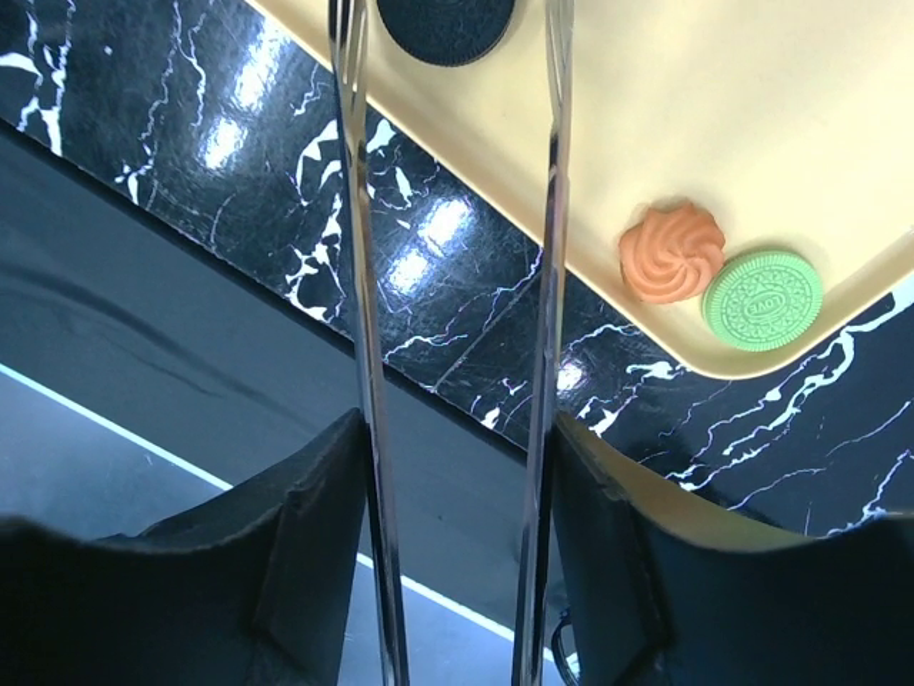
Which side of the frame should the arm head for if it wants to touch the orange swirl cookie near 671,253: left or right?
(a) right
(b) left
=> (a) right
If the photo were mistakenly rotated 180 degrees and then flipped top-to-bottom, which side of centre would the yellow tray near 766,113 be on, left or right?
(a) right
(b) left
=> (b) left
In Hebrew reading order, which of the orange swirl cookie near 671,253 or the black cookie near 443,32 would be read last?
(a) the black cookie
(b) the orange swirl cookie
=> (a) the black cookie
